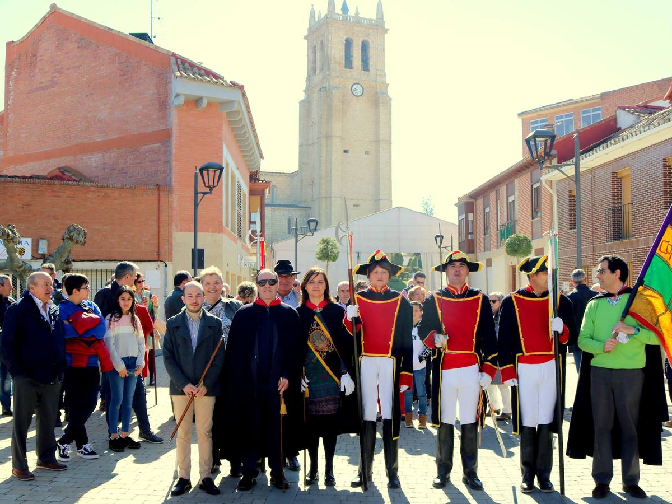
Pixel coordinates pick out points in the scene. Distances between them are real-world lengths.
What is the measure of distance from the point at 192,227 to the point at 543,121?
25051 millimetres

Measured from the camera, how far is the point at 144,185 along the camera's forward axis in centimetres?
2018

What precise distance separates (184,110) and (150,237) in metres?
3.94

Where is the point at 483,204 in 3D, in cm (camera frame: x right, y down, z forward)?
(820, -267, 3949)

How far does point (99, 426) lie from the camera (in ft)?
28.5

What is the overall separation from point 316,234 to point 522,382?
5590cm

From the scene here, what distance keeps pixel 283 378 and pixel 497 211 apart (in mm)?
32058

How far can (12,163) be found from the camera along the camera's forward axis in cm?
2524

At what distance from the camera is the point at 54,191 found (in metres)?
19.1

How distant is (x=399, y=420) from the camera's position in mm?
6130

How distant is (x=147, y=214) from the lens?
1988 centimetres

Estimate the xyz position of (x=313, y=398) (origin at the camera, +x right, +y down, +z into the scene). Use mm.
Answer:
(-192, 1272, 6167)

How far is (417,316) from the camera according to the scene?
31.4ft

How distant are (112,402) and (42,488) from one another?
155 cm

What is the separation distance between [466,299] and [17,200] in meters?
15.9

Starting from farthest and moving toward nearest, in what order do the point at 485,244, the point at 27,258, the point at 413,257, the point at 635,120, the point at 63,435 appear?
1. the point at 413,257
2. the point at 485,244
3. the point at 635,120
4. the point at 27,258
5. the point at 63,435

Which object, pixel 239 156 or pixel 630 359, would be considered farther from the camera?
pixel 239 156

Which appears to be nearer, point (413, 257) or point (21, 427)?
point (21, 427)

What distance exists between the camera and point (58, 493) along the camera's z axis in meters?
5.78

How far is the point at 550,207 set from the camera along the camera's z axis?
1133 inches

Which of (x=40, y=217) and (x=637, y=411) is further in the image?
(x=40, y=217)

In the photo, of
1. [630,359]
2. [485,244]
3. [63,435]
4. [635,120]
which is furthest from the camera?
[485,244]

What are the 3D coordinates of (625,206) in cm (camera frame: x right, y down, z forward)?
(950, -148, 2315)
